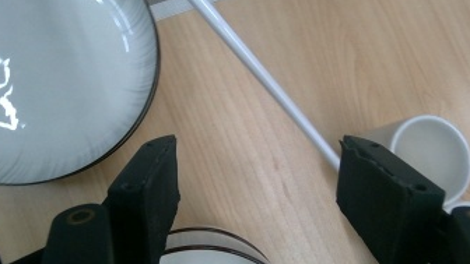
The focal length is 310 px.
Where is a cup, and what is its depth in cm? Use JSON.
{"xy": [423, 137], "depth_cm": 22.7}
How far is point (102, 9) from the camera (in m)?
0.236
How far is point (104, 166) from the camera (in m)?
0.239
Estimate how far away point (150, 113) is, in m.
0.249
